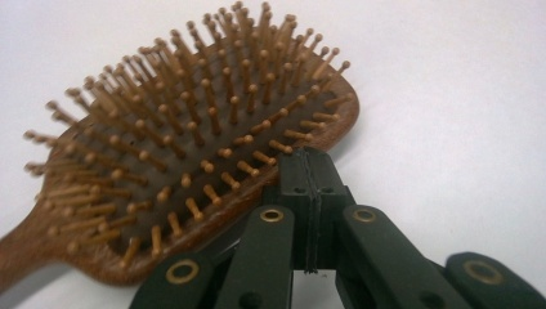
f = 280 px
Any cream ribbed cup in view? no
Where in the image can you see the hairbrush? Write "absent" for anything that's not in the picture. <193, 160>
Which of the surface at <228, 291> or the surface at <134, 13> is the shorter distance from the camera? surface at <228, 291>
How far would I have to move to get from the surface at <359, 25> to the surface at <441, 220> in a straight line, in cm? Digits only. 12.1
